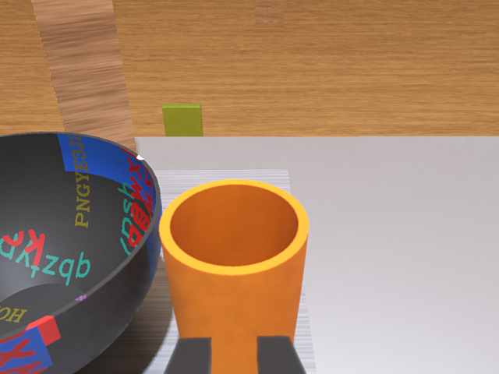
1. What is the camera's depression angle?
About 35°
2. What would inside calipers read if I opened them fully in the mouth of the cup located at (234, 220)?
About 4 centimeters
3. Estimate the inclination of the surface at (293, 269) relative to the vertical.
About 1°
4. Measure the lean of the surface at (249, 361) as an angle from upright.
About 3°
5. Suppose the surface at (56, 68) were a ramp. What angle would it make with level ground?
About 90°
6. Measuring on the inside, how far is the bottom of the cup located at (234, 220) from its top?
About 7 centimeters
